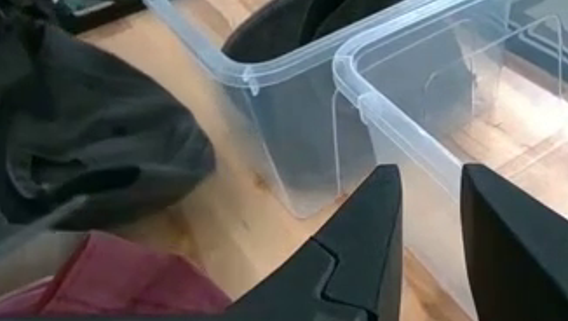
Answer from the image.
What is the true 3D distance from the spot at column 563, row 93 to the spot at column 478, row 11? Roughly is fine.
Estimated: 7in.
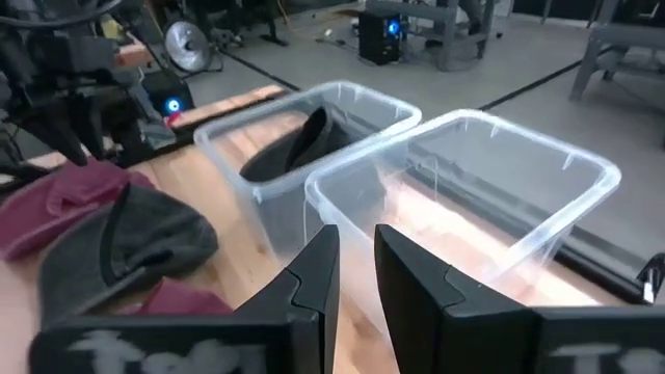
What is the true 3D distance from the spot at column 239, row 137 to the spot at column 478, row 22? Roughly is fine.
Estimated: 136in.
